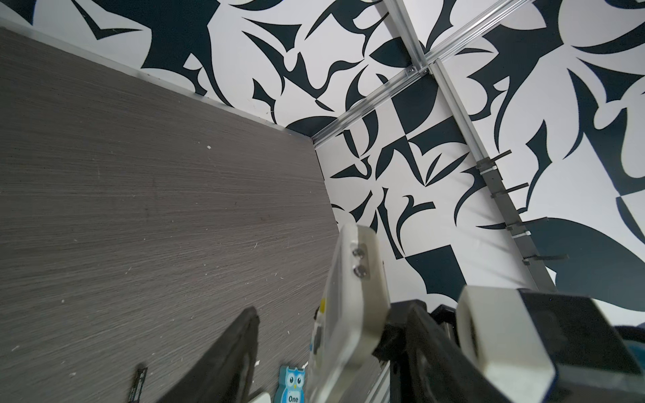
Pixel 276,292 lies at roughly 18 inches from the camera.
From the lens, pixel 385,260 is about 28 inches away.
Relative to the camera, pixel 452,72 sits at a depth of 25 inches.
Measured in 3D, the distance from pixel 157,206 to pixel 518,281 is 30 inches.
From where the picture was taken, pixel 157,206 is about 14 inches away.
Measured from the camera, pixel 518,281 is 21 inches away.
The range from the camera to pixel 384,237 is 28 inches.
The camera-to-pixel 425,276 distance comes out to 26 inches.
